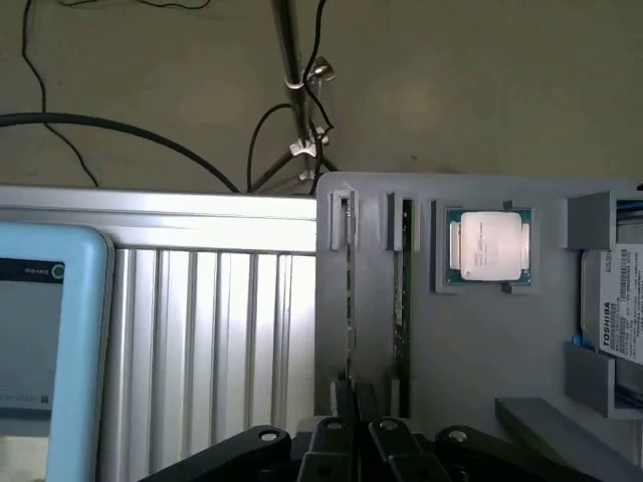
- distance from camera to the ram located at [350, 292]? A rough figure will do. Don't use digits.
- twenty-five centimetres
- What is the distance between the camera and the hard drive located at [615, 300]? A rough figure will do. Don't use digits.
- twenty-two centimetres
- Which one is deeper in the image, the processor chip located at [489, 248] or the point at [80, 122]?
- the point at [80, 122]
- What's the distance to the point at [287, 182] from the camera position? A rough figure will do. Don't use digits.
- one hundred seven centimetres
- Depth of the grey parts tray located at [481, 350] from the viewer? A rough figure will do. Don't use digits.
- twenty-five centimetres
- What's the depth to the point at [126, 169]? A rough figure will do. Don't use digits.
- one hundred ten centimetres
